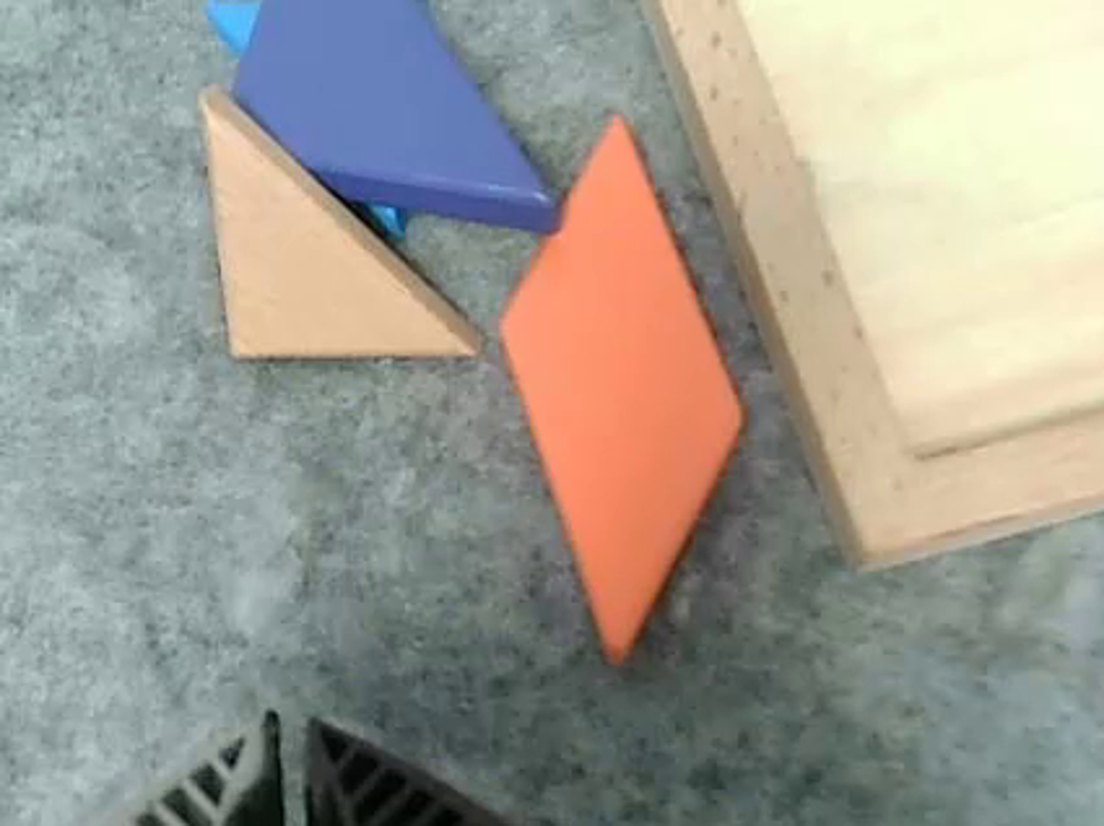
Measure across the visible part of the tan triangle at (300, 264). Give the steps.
Physical span ≈ 2.2 cm
Edge pixels: (229, 340), (352, 210)
Span in the image = sqrt((352 - 229)^2 + (340 - 210)^2) = 179 px
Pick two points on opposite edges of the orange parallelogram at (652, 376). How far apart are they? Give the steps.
Physical span ≈ 2.4 cm
Edge pixels: (527, 419), (721, 353)
Span in the image = sqrt((721 - 527)^2 + (419 - 353)^2) = 205 px
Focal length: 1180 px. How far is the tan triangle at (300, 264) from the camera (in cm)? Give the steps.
Distance from the camera = focal length * physical span / span in the image = 1180 * 2.2 / 179 = 14.5 cm
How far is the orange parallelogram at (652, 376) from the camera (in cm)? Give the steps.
Distance from the camera = focal length * physical span / span in the image = 1180 * 2.4 / 205 = 13.8 cm
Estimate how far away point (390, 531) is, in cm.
14.8
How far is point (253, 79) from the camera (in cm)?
15.7
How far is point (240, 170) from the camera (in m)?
0.147
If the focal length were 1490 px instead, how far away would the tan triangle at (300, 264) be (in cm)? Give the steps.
Distance from the camera = focal length * physical span / span in the image = 1490 * 2.2 / 179 = 18.3 cm
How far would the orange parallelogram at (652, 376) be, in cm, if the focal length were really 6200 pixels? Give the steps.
Distance from the camera = focal length * physical span / span in the image = 6200 * 2.4 / 205 = 72.6 cm
